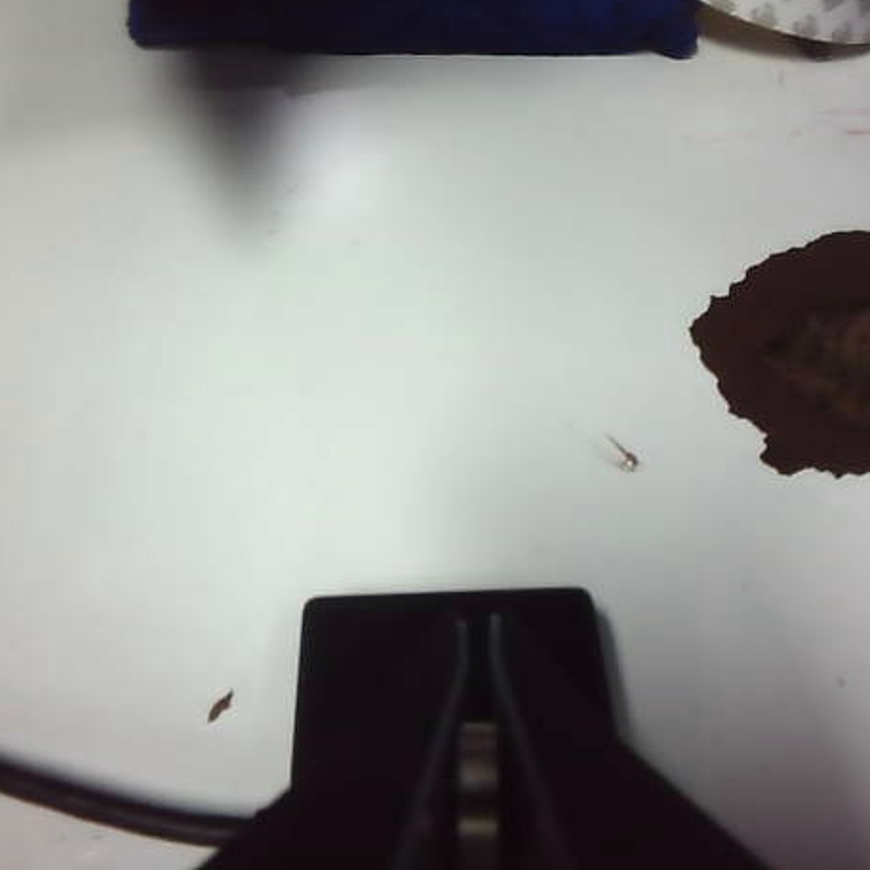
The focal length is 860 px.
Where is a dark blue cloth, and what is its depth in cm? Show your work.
Location: (343, 4)
Edges: (130, 1), (693, 7)
Size in pixels = √((693 − 130)² + (7 − 1)²) = 563 px
Actual size ≈ 19.5 cm
Distance from the camera = focal length × actual size / size in pixels = 860 × 19.5 / 563 = 29.8 cm
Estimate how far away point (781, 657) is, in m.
0.16
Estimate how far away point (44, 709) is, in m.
0.15
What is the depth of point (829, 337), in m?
0.22
